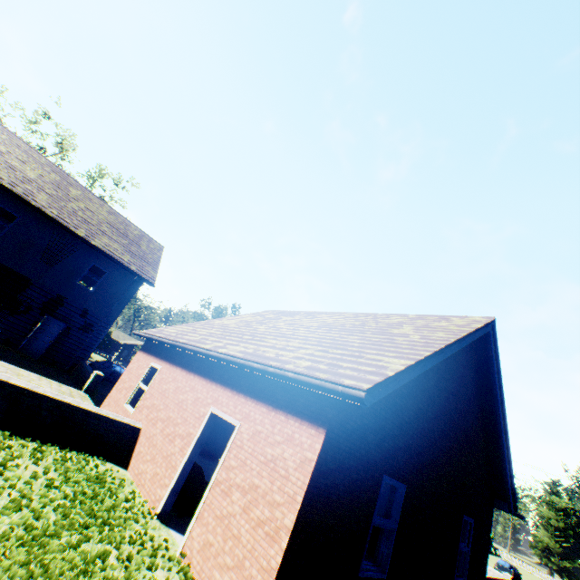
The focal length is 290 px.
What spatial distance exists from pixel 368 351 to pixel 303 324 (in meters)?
4.55

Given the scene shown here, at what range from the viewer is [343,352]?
6297mm

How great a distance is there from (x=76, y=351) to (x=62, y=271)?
189 inches

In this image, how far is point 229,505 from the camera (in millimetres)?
4812

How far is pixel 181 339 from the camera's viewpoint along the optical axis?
31.6ft

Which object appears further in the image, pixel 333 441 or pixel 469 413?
pixel 469 413

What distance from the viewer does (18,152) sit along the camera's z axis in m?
18.4

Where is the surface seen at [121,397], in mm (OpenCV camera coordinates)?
(-5992, 3828, 10336)

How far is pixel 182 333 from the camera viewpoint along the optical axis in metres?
10.8

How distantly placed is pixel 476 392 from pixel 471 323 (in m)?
2.69

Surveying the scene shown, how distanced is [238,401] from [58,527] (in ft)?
10.4

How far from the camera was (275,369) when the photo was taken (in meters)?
5.36

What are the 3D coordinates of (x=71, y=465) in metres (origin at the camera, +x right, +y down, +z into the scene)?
(-4.56, 3.65, 6.04)

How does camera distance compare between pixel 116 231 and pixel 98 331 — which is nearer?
pixel 98 331

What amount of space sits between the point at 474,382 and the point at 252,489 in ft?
25.8

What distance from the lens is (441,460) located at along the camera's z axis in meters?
7.34

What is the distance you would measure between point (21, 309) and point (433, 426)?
66.4 ft

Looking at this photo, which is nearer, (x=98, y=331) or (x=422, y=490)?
(x=422, y=490)

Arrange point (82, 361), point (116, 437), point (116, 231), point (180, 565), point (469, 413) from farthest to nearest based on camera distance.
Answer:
1. point (116, 231)
2. point (82, 361)
3. point (469, 413)
4. point (116, 437)
5. point (180, 565)

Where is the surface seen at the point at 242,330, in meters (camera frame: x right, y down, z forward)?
(-1.72, 1.46, 10.48)

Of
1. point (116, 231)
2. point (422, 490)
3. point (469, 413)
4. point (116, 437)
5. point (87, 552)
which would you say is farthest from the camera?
point (116, 231)

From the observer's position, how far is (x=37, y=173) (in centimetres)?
1844

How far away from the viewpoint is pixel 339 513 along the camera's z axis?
4.62 meters
